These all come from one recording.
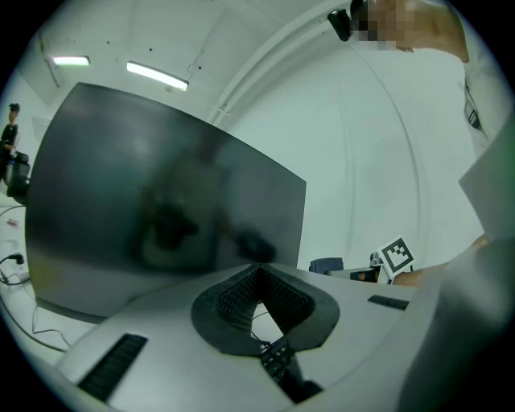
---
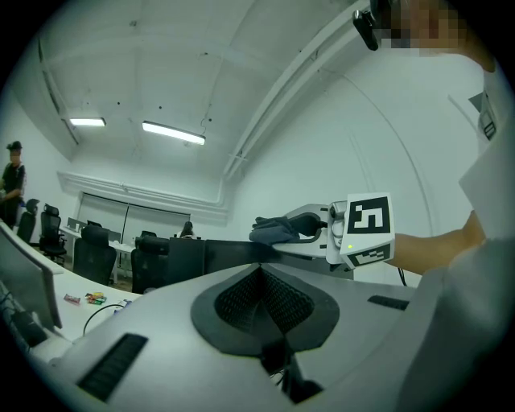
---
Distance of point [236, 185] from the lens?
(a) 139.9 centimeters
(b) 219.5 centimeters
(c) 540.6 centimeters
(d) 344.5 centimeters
(d)

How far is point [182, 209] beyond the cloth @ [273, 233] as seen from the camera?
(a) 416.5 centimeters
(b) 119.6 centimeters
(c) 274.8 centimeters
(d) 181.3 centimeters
(c)

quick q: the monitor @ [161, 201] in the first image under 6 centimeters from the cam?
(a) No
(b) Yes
(a)

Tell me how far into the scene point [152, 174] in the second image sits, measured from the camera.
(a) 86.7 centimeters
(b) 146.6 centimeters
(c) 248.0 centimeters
(c)

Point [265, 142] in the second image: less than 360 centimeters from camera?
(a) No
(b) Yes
(b)

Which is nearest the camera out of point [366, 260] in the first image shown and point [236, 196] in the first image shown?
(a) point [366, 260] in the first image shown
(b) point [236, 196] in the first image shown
(b)

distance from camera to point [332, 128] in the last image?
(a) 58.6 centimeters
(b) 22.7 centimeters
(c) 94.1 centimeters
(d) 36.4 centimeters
(c)

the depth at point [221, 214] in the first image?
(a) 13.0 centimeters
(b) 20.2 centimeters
(b)

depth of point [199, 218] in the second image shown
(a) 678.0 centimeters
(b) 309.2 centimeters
(b)

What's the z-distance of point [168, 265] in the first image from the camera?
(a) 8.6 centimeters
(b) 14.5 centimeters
(b)

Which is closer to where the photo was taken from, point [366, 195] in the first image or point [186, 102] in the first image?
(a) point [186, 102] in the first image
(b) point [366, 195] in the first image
(b)

